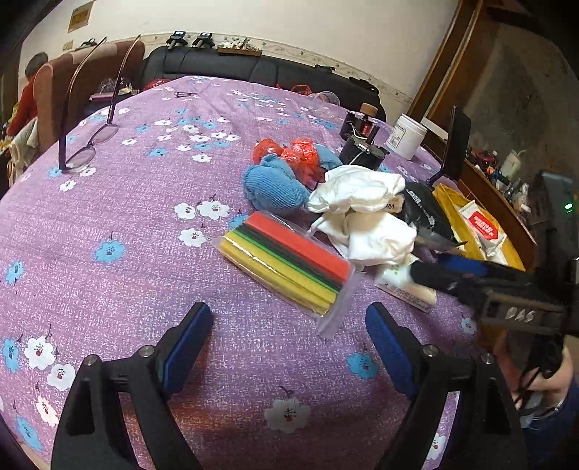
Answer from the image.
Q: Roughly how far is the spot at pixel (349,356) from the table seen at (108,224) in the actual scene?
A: 19.7cm
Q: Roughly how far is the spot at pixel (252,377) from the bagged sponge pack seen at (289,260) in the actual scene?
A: 7.4cm
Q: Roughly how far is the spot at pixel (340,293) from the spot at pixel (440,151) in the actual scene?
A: 144.9cm
